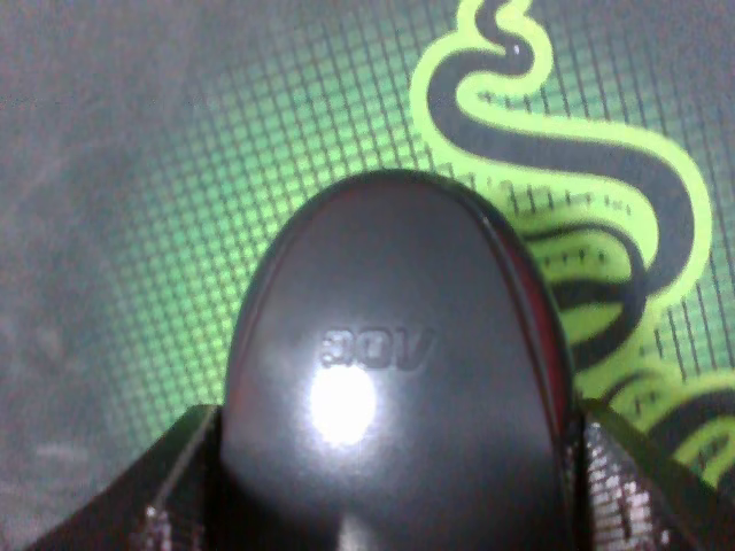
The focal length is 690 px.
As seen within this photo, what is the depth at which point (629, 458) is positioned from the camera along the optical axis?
0.339 ft

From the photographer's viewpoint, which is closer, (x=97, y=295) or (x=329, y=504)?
(x=329, y=504)

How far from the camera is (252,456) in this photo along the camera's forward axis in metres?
0.110

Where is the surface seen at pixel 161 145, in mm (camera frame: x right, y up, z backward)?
(-46, 31, -158)

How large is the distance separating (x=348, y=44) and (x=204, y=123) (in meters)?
0.036

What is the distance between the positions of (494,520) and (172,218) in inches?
3.94

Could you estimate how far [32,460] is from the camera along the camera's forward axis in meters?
0.178

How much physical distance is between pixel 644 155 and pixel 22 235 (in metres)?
0.142

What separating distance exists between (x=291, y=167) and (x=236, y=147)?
13 millimetres

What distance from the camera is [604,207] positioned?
0.496 ft

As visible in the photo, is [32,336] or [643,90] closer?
[643,90]

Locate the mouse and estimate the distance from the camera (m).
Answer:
(397,378), 0.106 m

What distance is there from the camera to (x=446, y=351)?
106mm

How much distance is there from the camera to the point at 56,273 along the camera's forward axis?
16.6 centimetres

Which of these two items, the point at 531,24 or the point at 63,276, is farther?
the point at 63,276

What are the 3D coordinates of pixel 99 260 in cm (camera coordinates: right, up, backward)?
(-6.3, 0.5, -16.4)

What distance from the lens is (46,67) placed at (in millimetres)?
156

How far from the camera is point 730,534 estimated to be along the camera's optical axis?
9.1cm
